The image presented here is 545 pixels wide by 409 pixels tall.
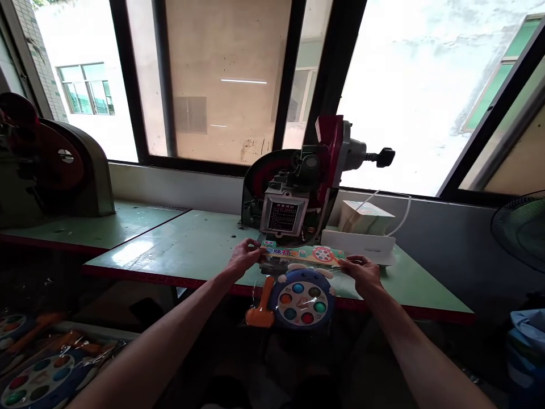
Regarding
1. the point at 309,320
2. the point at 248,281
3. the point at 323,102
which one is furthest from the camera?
the point at 323,102

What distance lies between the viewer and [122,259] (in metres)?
0.538

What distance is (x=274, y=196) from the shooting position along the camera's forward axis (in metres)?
0.390

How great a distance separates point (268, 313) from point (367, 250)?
412 mm

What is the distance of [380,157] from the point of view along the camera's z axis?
0.403 metres

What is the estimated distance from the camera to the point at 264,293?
426 mm

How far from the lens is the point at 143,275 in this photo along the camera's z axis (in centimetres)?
49.7

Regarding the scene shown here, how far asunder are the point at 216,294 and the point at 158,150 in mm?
1163

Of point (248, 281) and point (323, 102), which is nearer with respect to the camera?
point (248, 281)

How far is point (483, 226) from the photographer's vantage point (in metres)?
0.824

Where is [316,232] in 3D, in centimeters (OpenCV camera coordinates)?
(11.5, 9.5, 45.0)

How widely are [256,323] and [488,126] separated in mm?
1311

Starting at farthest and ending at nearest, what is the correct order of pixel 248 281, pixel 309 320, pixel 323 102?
pixel 323 102
pixel 248 281
pixel 309 320

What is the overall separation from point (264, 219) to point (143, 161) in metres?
1.190

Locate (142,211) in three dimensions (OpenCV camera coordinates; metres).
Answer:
(-0.704, 0.051, 1.022)

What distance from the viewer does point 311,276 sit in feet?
1.423

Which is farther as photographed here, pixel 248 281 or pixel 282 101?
pixel 282 101

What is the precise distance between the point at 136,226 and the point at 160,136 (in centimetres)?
68.2

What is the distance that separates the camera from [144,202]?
1.220 meters

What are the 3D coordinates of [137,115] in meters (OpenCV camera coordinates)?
(-0.751, -0.662, 1.055)

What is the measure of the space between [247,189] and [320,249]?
1.418ft

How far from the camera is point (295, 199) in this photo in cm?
38.5
